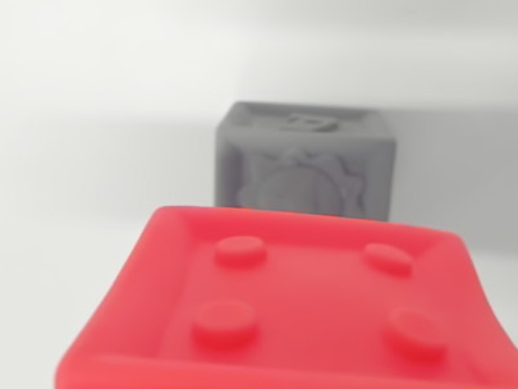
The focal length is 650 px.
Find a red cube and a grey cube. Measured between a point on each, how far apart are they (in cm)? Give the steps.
Red cube: pixel (280, 360), depth ≈ 7.1 cm
Grey cube: pixel (306, 159), depth ≈ 19.3 cm
Difference in the image plane ≈ 3.0 cm
Depth difference = 19.3 - 7.1 = 12.2 cm
Distance = sqrt(difference in the image plane^2 + depth difference^2) = sqrt(3.0^2 + 12.2^2) = 12.6 cm
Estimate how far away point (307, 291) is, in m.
0.085
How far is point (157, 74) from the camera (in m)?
0.235
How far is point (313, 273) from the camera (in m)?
0.090
